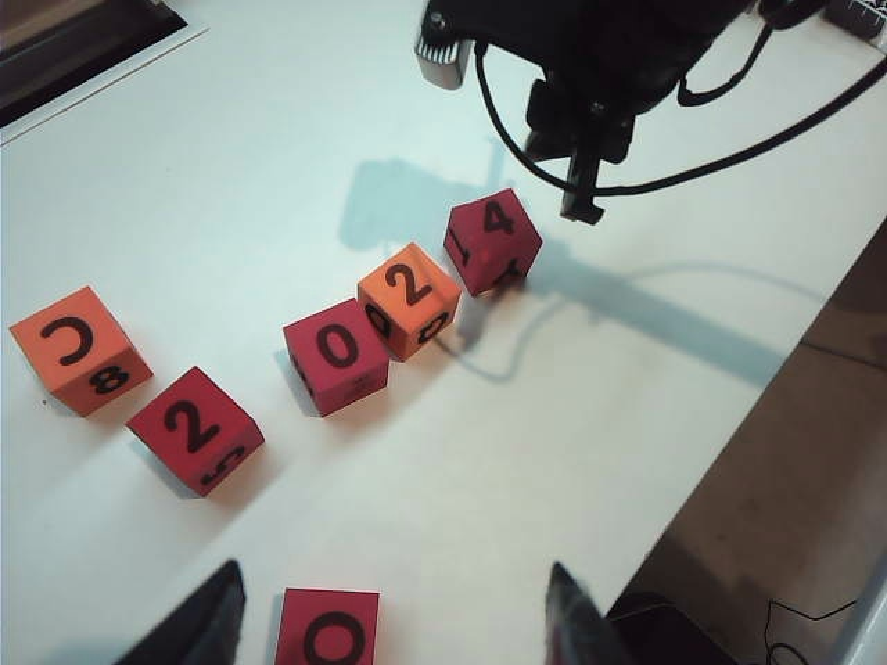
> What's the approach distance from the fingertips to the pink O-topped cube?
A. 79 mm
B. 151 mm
B
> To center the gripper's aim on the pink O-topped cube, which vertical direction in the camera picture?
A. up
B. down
B
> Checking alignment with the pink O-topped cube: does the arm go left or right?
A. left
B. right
A
